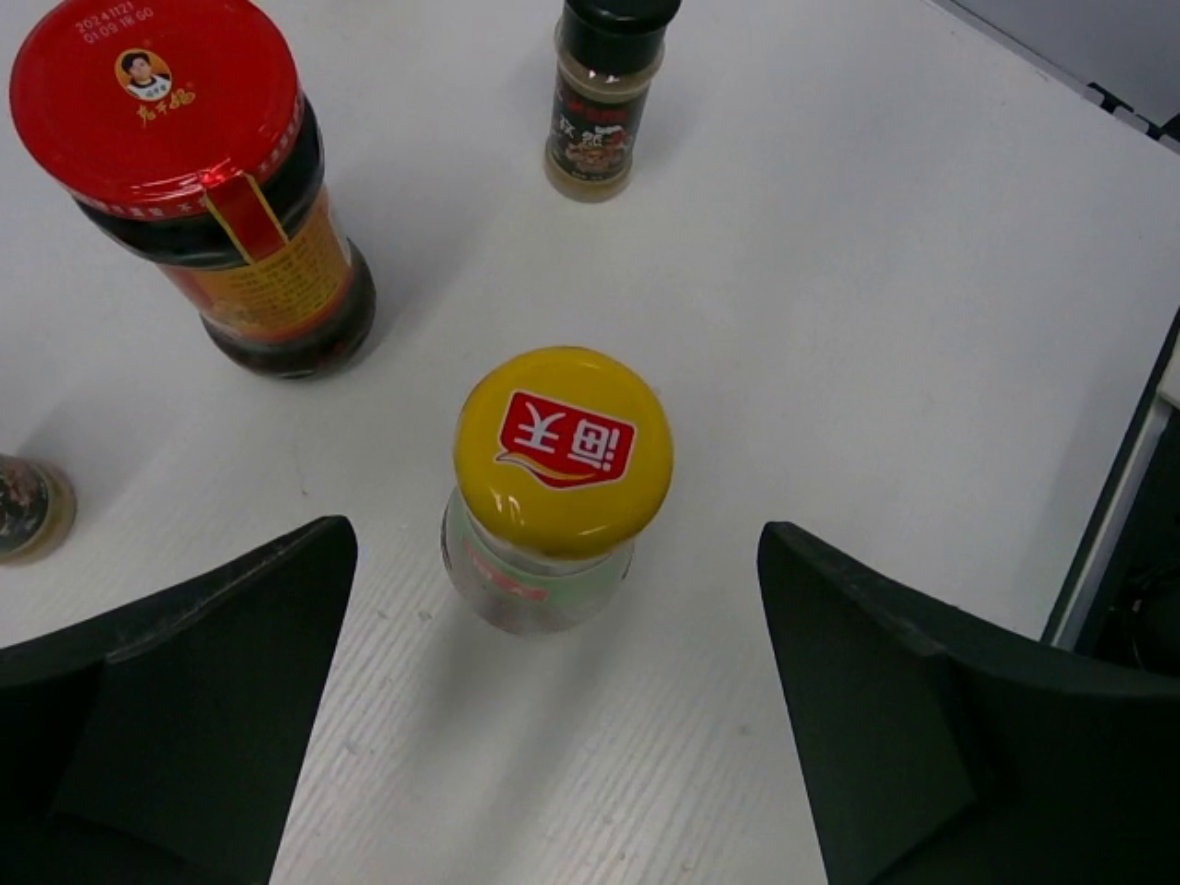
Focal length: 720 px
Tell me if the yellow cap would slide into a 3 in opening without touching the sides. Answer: Yes
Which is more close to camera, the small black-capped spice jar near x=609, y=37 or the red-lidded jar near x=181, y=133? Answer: The red-lidded jar
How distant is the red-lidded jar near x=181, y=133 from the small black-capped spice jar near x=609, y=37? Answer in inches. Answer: 5.4 in
